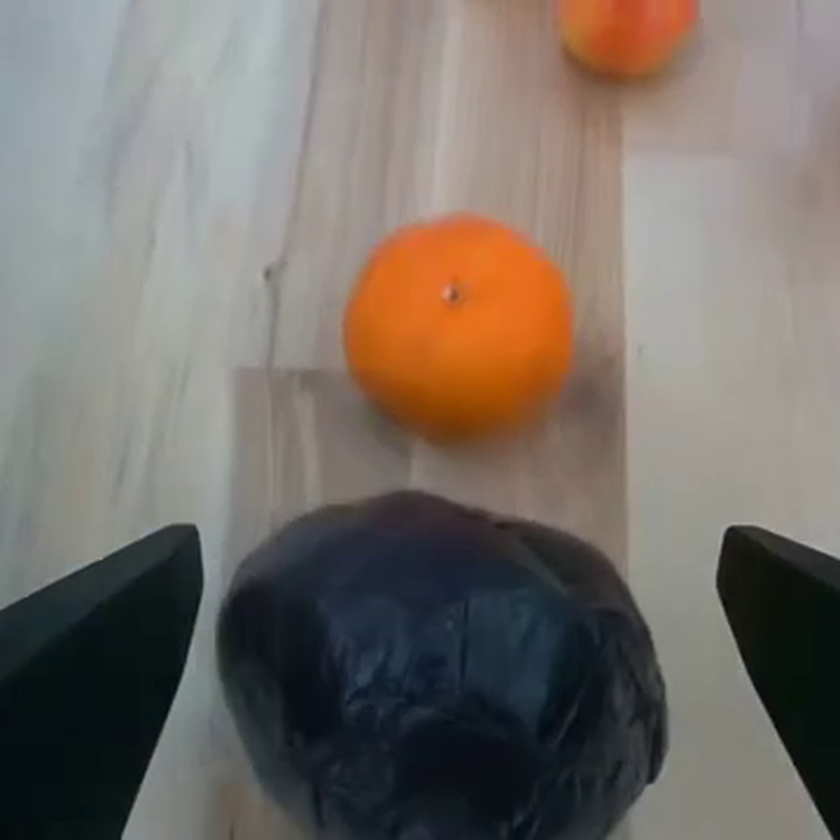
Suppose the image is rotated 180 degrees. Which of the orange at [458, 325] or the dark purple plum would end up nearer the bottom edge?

the orange

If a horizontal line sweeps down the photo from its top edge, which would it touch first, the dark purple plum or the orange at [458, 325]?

the orange

